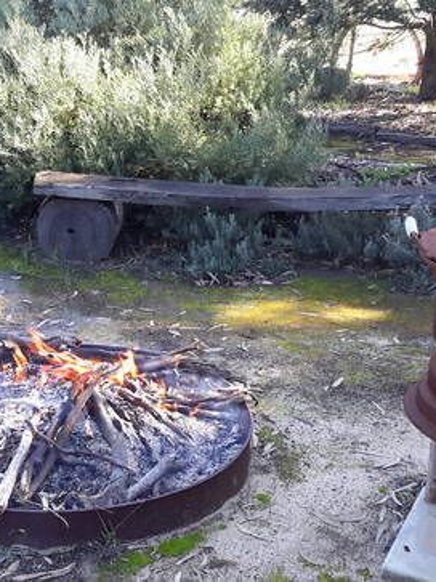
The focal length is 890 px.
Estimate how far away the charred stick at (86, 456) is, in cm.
335.0
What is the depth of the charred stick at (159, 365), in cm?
405.5
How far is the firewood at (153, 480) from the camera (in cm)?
326.6
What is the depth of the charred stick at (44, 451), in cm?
333.7
